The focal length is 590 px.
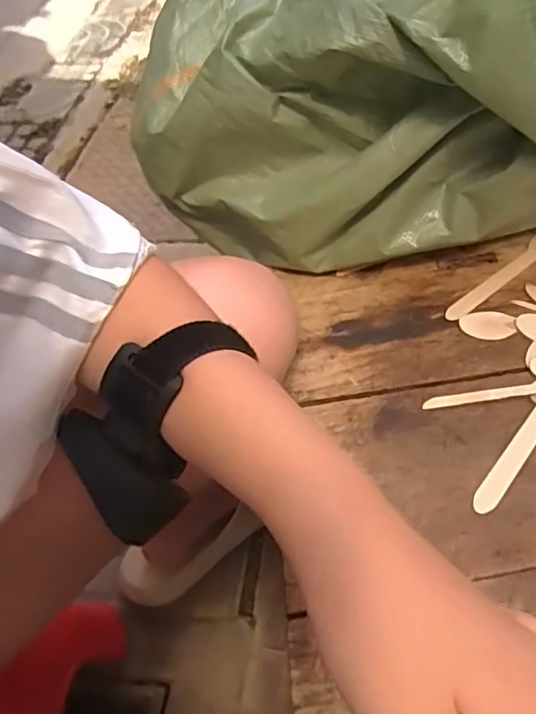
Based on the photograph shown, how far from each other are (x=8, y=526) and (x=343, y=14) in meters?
0.422

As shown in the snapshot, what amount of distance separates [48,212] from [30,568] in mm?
274

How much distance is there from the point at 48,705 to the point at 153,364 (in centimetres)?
47.3

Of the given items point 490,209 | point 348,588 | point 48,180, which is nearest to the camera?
point 348,588

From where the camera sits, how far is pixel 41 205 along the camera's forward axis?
0.289 metres

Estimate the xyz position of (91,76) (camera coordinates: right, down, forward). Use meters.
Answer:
(-0.481, -0.787, 1.642)

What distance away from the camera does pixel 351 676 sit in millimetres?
210

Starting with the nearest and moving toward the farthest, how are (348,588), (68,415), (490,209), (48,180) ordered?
(348,588) < (48,180) < (68,415) < (490,209)

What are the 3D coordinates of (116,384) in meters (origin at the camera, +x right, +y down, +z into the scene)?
(-0.066, 0.009, 0.289)

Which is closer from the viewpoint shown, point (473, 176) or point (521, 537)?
point (521, 537)

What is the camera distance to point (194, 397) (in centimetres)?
27.1

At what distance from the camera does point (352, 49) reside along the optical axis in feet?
1.253

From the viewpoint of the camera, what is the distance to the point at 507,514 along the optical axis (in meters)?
0.376

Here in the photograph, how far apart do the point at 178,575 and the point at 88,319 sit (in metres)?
0.504

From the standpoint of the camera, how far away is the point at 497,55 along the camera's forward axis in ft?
1.106

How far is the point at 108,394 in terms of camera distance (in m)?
0.296

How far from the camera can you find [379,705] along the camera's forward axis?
0.205m

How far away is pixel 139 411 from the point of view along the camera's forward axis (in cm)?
29.2

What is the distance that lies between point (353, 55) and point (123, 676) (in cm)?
69.9

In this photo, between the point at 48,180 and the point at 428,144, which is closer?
the point at 48,180

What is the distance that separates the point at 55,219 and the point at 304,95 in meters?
0.241

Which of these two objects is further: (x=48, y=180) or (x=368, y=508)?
(x=48, y=180)

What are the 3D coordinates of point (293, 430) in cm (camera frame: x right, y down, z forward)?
(1.2, 2.8, 25.3)
